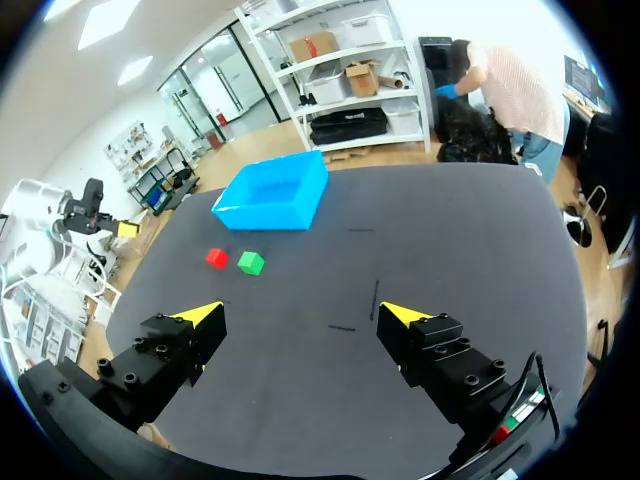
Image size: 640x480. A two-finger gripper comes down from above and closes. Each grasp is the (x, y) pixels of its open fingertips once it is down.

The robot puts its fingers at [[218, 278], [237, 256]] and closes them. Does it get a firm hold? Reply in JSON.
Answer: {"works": false, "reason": "misses"}

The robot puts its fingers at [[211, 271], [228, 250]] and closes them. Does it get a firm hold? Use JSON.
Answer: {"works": true}

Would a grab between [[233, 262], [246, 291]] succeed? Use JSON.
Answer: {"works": false, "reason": "slips"}

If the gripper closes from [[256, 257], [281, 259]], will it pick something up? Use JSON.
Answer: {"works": false, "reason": "finger_hits_object"}

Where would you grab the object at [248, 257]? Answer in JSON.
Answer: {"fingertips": [[249, 279], [260, 253]]}

